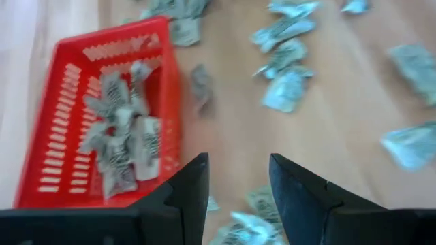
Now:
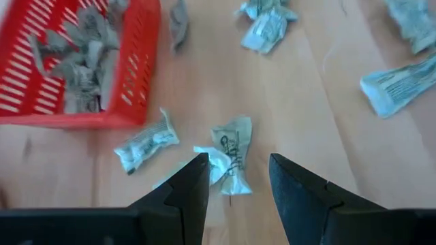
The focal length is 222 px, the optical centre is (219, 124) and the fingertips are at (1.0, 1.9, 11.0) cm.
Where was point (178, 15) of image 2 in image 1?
[200, 79]
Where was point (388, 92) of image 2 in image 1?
[412, 148]
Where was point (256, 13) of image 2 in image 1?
[273, 74]
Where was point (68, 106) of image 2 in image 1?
[106, 178]
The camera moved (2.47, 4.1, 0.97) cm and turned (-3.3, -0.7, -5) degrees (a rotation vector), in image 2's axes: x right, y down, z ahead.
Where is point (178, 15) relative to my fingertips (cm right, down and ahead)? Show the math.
Same point in image 1: (200, 79)
Lens distortion: small
Without the rotation = (200, 79) rotated by (3.3, 0.7, 5) degrees = (207, 64)
Parallax in y = 64 - 15 = 49 px
Pixels from centre = 64 - 124 = -60 px
Depth = (focal length × move down - pixels from centre × move ahead) / parallax = (222 × 4.1 - (-60) × 0.97) / 49 = (910.2 - (-58.2)) / 49 = 968.4 / 49 = 19.8 cm
Right of the camera = (x - centre x) × depth / focal length = (178 - 219) × 19.8 / 222 = -3.7 cm
Down from the camera = (y - centre y) × depth / focal length = (15 - 124) × 19.8 / 222 = -9.7 cm
From the fingertips = (right, down, depth) - fingertips = (-3.7, -9.7, 19.8) - (1.0, 1.9, 11.0) = (-4.7, -11.6, 8.8) cm
Would the fingertips close on that exact spot? no
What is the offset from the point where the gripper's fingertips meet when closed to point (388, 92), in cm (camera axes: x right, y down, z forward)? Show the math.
Same point in image 1: (412, 148)
Lens distortion: small
Without the rotation = (412, 148) rotated by (3.3, 0.7, 5) degrees = (413, 152)
Parallax in y = 152 - 92 = 60 px
Pixels from centre = 152 - 124 = 28 px
Depth = (focal length × move down - pixels from centre × move ahead) / parallax = (222 × 4.1 - 28 × 0.97) / 60 = (910.2 - 27.16) / 60 = 883.04 / 60 = 14.7 cm
Right of the camera ≈ 11.4 cm
Down from the camera ≈ -2.2 cm
From the fingertips = (right, down, depth) - fingertips = (11.4, -2.2, 14.7) - (1.0, 1.9, 11.0) = (10.4, -4.1, 3.7) cm
Would the fingertips close on that exact spot? no
